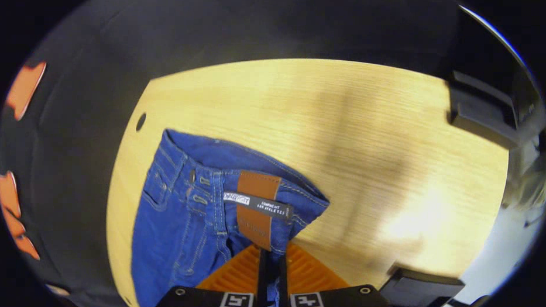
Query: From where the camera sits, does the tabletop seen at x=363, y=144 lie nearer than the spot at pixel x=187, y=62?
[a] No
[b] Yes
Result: b
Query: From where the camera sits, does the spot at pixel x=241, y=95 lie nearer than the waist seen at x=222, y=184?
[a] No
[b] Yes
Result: a
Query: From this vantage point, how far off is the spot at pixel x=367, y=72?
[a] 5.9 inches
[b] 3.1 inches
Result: a
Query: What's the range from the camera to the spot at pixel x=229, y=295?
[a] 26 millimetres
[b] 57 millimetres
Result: b
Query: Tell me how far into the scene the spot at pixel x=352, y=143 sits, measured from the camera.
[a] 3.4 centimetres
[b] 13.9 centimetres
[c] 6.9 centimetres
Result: b
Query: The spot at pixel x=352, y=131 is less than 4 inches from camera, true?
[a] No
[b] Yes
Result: a
